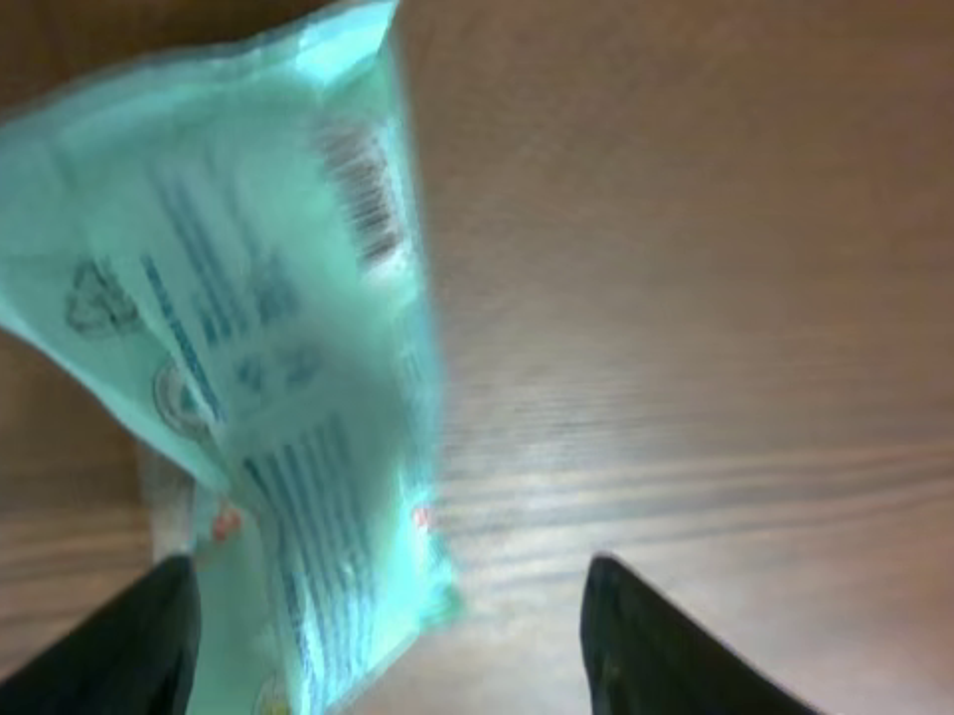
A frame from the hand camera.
TCP move to the green packet (L/R, U/D, F/B) (cm) = left by 2.7, up by 5.2 and forward by 1.1
